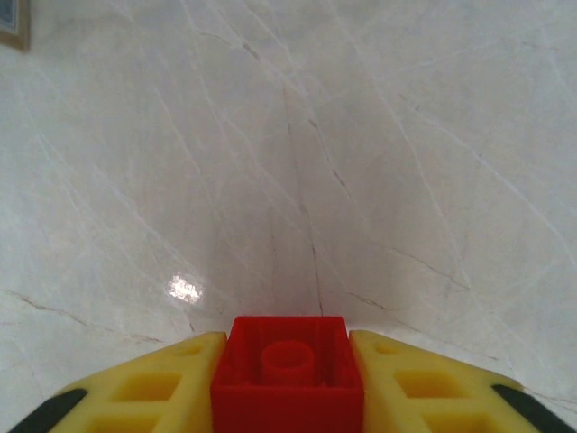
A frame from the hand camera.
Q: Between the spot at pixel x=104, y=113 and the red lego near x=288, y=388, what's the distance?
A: 83 mm
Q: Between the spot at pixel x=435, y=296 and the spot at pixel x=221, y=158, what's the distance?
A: 70 mm
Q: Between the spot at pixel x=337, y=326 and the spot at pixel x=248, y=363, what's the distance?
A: 25 mm
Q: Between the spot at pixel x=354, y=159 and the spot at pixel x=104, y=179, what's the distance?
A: 70 mm
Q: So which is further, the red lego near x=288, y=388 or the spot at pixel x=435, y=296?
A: the spot at pixel x=435, y=296
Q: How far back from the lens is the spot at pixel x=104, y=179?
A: 99 mm
